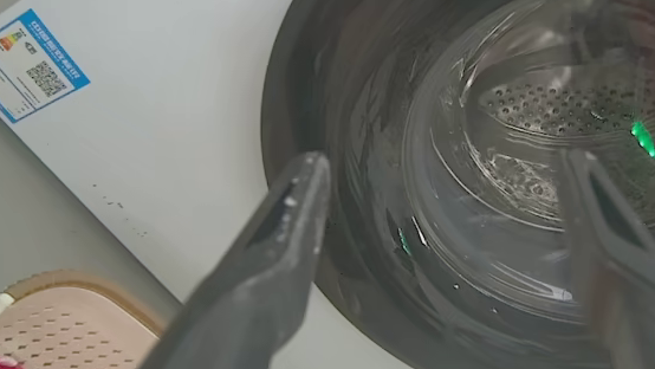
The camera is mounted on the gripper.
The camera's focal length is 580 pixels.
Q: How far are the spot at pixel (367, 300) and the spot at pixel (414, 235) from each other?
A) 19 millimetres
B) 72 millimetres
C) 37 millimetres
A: B) 72 millimetres
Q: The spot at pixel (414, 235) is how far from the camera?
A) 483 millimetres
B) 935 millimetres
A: A) 483 millimetres
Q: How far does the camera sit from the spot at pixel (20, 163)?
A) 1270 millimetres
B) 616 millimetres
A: B) 616 millimetres
